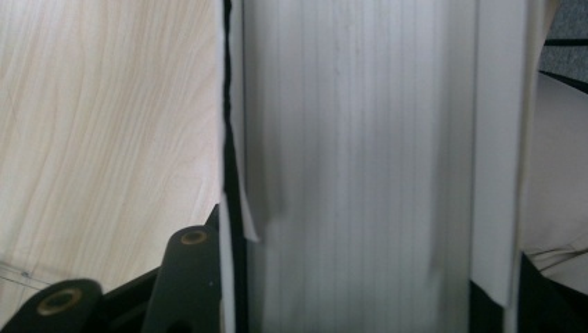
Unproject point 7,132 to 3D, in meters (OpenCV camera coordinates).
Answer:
(-0.248, -0.030, 0.259)

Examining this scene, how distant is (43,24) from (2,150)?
115 mm

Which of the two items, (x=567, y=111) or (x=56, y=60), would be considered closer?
(x=56, y=60)

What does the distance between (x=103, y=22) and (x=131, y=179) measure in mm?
135

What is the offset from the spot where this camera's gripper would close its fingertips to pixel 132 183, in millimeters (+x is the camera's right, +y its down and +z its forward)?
(-148, 7, 142)

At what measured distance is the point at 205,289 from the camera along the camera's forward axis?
0.057 meters

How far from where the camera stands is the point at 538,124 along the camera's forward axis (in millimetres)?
330

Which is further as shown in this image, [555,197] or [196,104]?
[555,197]

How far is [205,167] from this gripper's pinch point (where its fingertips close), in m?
0.163

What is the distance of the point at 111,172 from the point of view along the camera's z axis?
0.256 metres

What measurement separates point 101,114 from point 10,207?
0.115m

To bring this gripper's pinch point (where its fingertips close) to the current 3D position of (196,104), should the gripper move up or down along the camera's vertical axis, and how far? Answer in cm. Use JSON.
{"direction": "up", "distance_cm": 5.9}

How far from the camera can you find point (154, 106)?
0.832 ft

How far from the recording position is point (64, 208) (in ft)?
0.847

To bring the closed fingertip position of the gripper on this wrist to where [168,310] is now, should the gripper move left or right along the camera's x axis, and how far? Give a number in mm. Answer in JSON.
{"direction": "left", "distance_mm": 31}

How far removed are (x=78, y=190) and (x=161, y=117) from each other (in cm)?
9.7

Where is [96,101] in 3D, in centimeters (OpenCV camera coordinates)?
(-16.9, -5.5, 25.5)

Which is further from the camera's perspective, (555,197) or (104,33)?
(555,197)

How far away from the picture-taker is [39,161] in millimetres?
258

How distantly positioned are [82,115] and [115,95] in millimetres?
34

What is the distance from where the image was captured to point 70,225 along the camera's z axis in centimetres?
25.8

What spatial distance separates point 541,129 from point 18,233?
0.526m

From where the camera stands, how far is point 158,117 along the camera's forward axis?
0.254 meters

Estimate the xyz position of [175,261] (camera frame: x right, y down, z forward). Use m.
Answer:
(-0.026, 0.020, 0.065)

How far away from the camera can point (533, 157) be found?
0.324m
